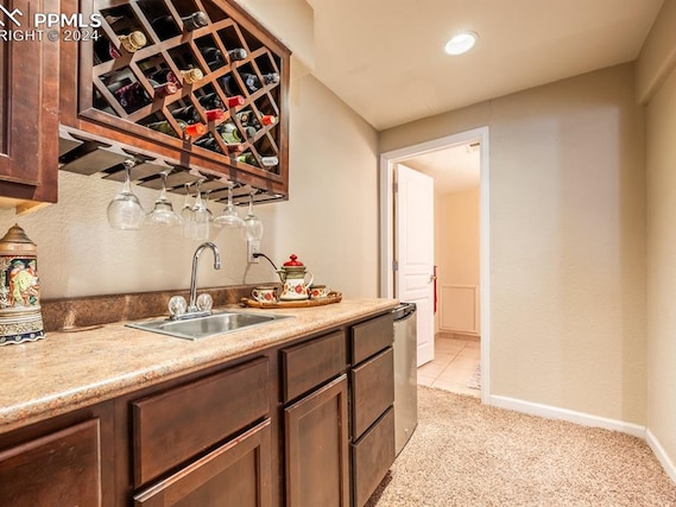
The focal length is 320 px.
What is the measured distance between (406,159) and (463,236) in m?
2.33

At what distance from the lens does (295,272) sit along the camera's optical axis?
166cm

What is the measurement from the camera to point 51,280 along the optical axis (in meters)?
1.06

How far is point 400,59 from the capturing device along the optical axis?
6.81 ft

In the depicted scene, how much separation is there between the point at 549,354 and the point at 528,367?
0.18 meters

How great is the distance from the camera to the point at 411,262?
11.0 feet

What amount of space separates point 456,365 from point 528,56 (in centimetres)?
287

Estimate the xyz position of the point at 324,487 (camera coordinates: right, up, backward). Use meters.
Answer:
(-0.05, -0.84, -1.16)

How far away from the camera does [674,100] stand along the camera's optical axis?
1.67 metres

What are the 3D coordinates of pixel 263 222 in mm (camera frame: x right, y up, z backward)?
(-436, 179, -1871)

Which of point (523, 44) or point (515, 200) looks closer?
point (523, 44)

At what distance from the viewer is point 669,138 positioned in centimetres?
173

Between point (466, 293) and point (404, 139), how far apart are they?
2.83 meters

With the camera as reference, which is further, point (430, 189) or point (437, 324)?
point (437, 324)

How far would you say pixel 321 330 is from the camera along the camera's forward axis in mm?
1182

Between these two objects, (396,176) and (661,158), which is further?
(396,176)

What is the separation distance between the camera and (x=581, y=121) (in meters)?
2.23

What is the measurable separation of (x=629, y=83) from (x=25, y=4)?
9.74ft

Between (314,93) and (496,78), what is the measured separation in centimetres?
128

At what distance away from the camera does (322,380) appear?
1152 millimetres

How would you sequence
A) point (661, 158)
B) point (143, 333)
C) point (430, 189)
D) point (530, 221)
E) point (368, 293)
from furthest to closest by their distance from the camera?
point (430, 189), point (368, 293), point (530, 221), point (661, 158), point (143, 333)

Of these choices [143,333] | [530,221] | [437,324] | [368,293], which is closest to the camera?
[143,333]

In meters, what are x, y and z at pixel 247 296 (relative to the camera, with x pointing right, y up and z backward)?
(-0.48, -0.23, -1.70)
